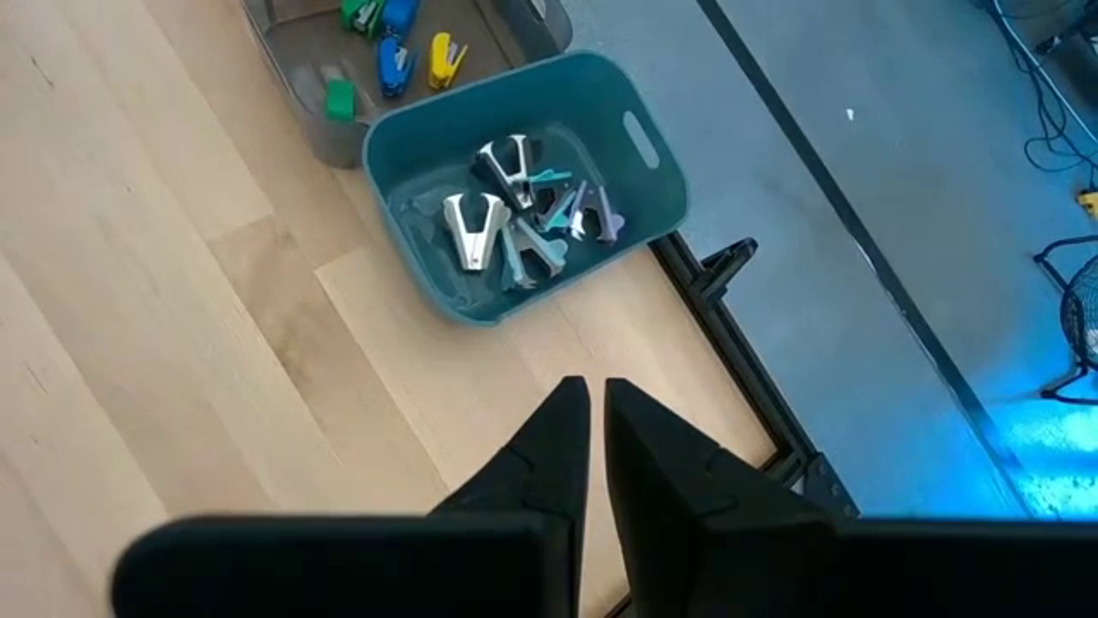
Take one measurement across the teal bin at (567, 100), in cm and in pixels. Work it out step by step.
Real size: about 15.7 cm
Opposite edges: (474, 83), (576, 279)
Size in pixels = sqrt((576 - 474)^2 + (279 - 83)^2) = 221 px
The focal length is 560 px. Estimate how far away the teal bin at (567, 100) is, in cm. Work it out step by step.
Distance from the camera = focal length * real size / size in pixels = 560 * 15.7 / 221 = 39.8 cm
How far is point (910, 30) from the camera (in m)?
2.08
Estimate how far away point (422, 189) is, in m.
0.41
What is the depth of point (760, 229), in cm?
162.4
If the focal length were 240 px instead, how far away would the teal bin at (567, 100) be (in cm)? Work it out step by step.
Distance from the camera = focal length * real size / size in pixels = 240 * 15.7 / 221 = 17.0 cm
